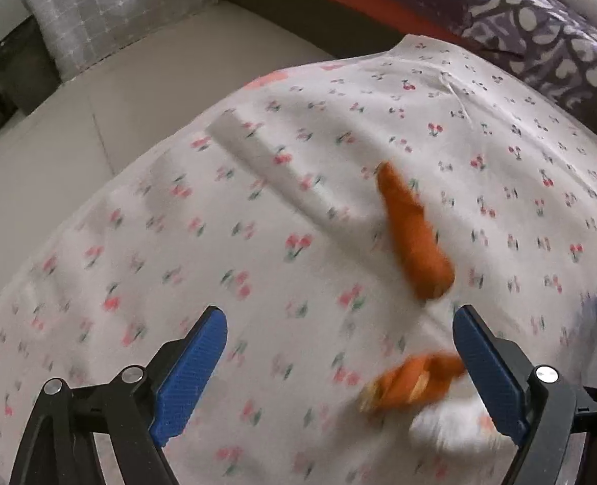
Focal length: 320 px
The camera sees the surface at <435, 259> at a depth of 17 cm.
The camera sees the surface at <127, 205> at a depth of 21 cm.
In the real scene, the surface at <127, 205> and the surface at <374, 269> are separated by 18 cm, point to point.
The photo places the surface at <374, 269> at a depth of 18 cm.
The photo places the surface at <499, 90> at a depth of 26 cm.
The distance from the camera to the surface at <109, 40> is 74 cm.
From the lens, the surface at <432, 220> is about 19 cm away.
